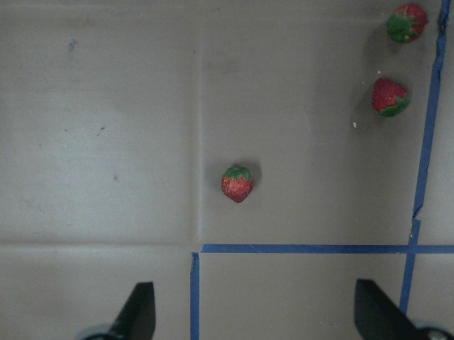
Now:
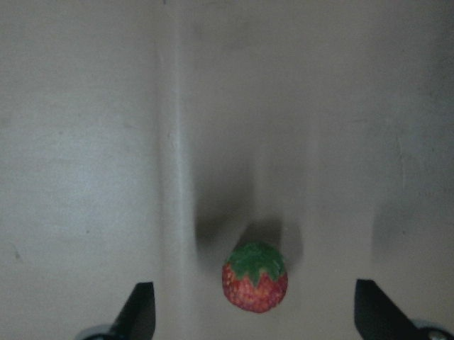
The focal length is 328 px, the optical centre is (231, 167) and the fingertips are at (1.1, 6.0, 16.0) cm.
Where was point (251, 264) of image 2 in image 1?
[235, 172]
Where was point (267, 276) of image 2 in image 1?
[243, 178]
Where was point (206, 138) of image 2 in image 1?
[213, 115]
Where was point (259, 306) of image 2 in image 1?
[239, 192]
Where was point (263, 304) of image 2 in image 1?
[241, 191]
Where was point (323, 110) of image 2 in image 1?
[269, 102]
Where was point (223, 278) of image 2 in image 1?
[222, 183]
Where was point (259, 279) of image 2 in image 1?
[238, 179]
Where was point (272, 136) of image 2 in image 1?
[245, 115]
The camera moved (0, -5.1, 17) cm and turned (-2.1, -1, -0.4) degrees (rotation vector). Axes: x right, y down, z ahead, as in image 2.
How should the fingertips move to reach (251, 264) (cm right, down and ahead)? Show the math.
Same point in image 1: (235, 172)
Lens distortion: small
With the camera's turn undone = (235, 172) rotated by (2.1, 1, 0.4) degrees = (241, 160)
Shift in y = 160 − 264 = -104 px
Pixels from centre = 160 − 167 = -7 px
Depth = (focal length × move down − pixels from centre × move ahead) ÷ shift = (328 × (-5.1) − (-7) × 17) ÷ (-104) = (-1672.8 − (-119)) ÷ (-104) = -1553.8 ÷ (-104) = 14.9 cm
Right of the camera = (x − centre x) × depth ÷ focal length = (251 − 231) × 14.9 ÷ 328 = 0.9 cm
Down from the camera = (y − centre y) × depth ÷ focal length = (264 − 167) × 14.9 ÷ 328 = 4.4 cm
Offset = (right, down, depth) − fingertips = (0.9, 4.4, 14.9) − (1.1, 6.0, 16.0) = (-0.2, -1.6, -1.1) cm
Between the fingers? maybe
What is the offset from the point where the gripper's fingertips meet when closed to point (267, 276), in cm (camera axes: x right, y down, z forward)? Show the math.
Same point in image 1: (243, 178)
Lens distortion: small
With the camera's turn undone = (243, 178) rotated by (2.1, 1, 0.4) degrees = (249, 166)
Shift in y = 166 − 276 = -110 px
Pixels from centre = 166 − 167 = -1 px
Depth = (focal length × move down − pixels from centre × move ahead) ÷ shift = (328 × (-5.1) − (-1) × 17) ÷ (-110) = (-1672.8 − (-17)) ÷ (-110) = -1655.8 ÷ (-110) = 15.1 cm
Right of the camera = (x − centre x) × depth ÷ focal length = (267 − 231) × 15.1 ÷ 328 = 1.7 cm
Down from the camera = (y − centre y) × depth ÷ focal length = (276 − 167) × 15.1 ÷ 328 = 5.0 cm
Offset = (right, down, depth) − fingertips = (1.7, 5.0, 15.1) − (1.1, 6.0, 16.0) = (0.6, -1.0, -0.9) cm
Between the fingers? maybe
